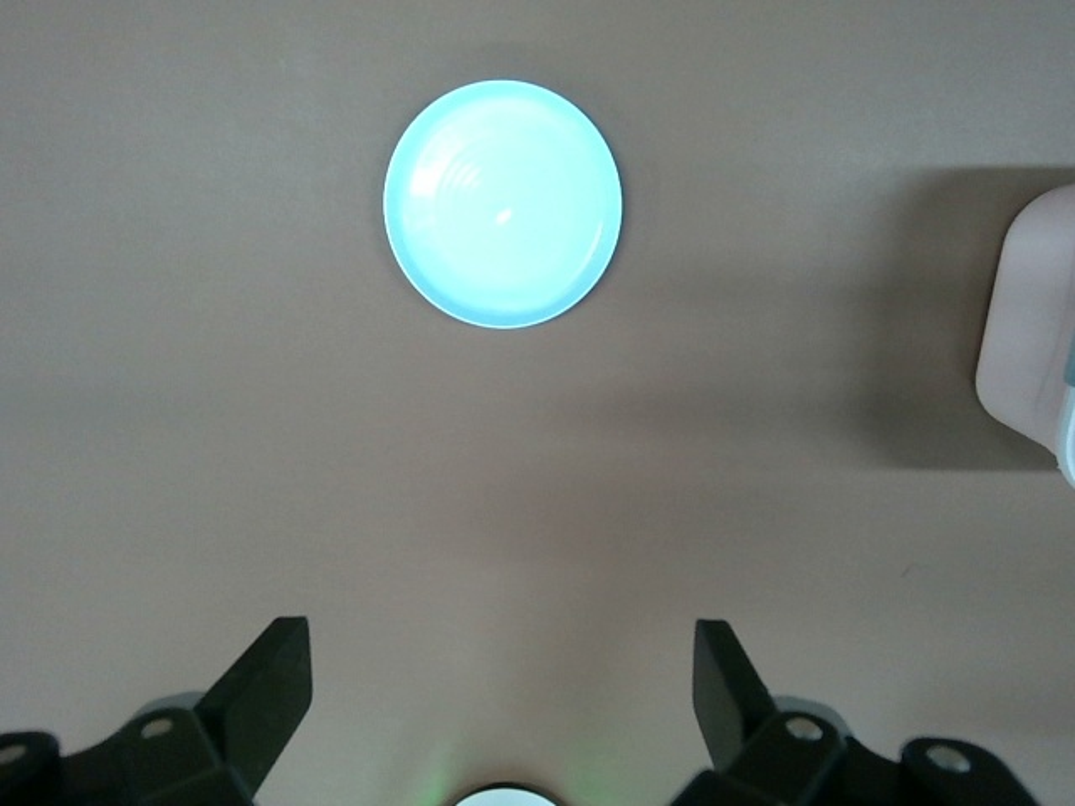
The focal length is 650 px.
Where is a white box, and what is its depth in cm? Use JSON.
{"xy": [1025, 336], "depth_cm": 48.2}
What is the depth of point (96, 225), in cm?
52.6
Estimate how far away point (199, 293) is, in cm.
54.1
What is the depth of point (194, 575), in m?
0.615
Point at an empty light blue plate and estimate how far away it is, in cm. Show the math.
Position in the image: (503, 202)
Opposite edges: (502, 81), (502, 328)
Apparent size = 328 - 81 = 247 px
Physical size ≈ 18.6 cm
Distance = focal length * physical size / apparent size = 650 * 18.6 / 247 = 48.9 cm
